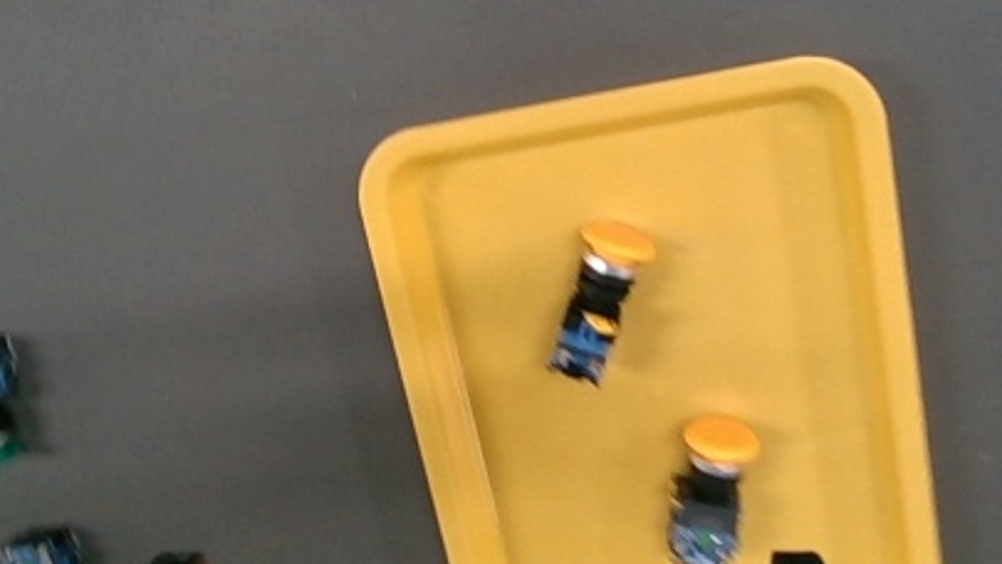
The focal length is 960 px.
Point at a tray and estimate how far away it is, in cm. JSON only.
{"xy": [770, 312], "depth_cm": 50.9}
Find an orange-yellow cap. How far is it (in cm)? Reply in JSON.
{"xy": [721, 441], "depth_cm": 50.5}
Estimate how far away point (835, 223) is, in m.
0.492
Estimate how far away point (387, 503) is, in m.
0.580
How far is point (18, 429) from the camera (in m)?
0.610
